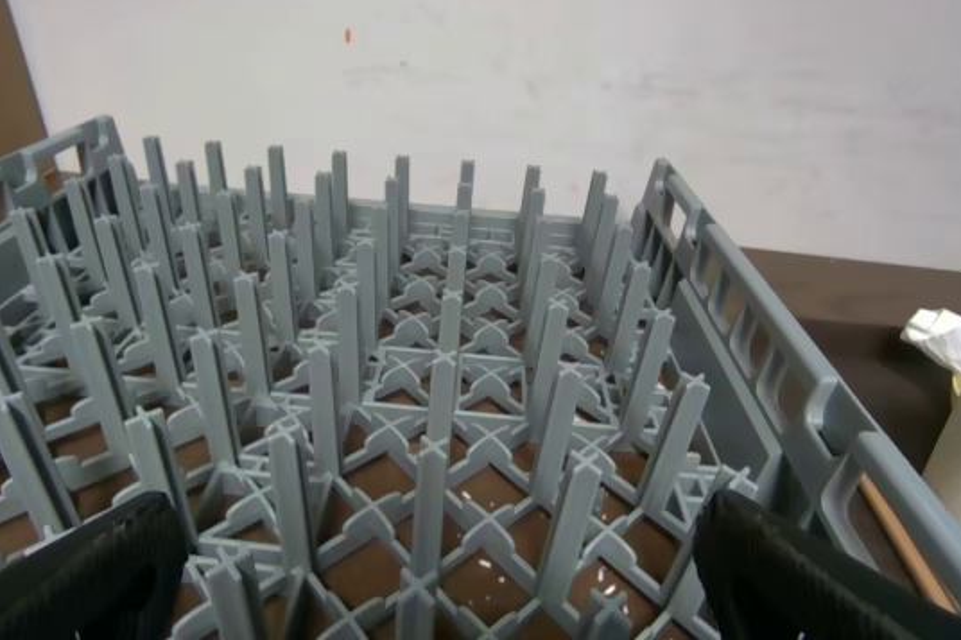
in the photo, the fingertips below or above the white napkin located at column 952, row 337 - below
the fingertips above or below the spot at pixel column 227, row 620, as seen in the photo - above
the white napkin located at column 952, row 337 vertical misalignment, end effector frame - down: 0.103 metres
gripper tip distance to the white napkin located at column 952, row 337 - 0.436 metres
